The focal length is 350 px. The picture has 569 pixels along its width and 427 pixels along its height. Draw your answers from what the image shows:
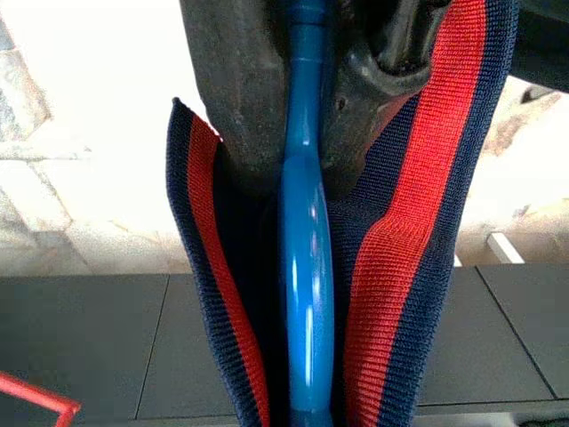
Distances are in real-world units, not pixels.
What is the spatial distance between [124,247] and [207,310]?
3.551 ft

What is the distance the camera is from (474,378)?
25.72 inches

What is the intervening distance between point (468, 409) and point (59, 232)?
1.084 m

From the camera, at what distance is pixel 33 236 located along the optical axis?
1.007 meters

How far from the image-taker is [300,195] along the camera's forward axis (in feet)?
0.222

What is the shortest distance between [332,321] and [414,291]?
0.022m

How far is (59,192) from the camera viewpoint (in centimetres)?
92.4

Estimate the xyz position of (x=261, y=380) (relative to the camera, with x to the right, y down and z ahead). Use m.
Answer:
(-0.005, 0.034, 0.073)

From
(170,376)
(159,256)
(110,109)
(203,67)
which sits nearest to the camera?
(203,67)

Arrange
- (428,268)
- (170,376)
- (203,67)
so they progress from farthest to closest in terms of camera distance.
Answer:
(170,376), (428,268), (203,67)

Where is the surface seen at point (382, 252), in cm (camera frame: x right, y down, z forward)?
(2.4, 0.9, 8.6)

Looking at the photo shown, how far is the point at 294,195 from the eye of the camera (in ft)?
0.222

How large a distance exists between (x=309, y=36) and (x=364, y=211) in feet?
0.154

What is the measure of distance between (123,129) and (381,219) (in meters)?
0.858

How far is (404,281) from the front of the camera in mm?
80

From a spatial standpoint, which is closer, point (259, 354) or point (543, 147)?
point (259, 354)

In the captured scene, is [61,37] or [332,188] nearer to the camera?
[332,188]

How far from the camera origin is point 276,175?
0.078 metres

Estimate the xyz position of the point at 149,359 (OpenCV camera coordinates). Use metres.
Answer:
(-0.253, 0.268, 0.659)

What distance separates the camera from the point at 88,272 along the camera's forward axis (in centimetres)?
111.7

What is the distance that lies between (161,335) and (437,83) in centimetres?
72.4

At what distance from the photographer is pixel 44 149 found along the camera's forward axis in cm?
84.7

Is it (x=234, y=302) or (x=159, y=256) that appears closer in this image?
(x=234, y=302)
